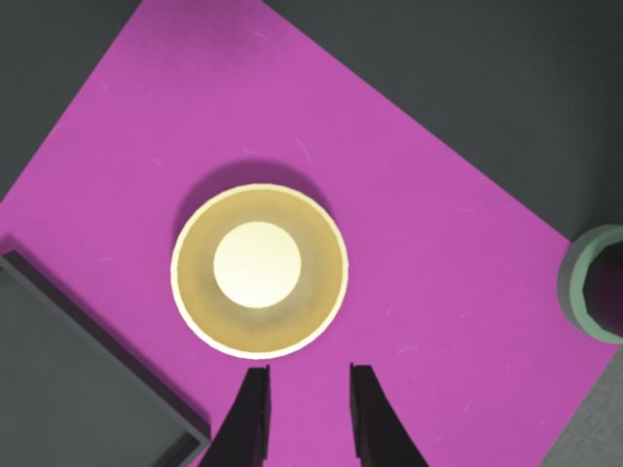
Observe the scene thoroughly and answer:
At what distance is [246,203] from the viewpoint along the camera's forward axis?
1.245ft

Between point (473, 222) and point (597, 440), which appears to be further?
point (597, 440)

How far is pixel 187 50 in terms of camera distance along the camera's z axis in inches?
14.86

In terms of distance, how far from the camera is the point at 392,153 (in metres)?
0.410

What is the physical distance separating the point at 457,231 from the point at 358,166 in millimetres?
89

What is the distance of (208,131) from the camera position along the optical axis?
38.5 centimetres

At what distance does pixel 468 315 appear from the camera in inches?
17.09

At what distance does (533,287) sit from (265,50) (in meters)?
0.266

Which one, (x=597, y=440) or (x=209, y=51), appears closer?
(x=209, y=51)

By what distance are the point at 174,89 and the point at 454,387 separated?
0.972 feet

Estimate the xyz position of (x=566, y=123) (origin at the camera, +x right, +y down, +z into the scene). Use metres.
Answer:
(0.191, -0.083, 0.432)

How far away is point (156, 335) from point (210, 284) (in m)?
0.052

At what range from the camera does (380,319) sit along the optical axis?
0.422 meters

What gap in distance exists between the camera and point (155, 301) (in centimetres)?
39.1

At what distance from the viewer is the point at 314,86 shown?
39.5cm

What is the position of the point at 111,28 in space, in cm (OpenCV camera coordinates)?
(-12.8, -13.1, 36.8)
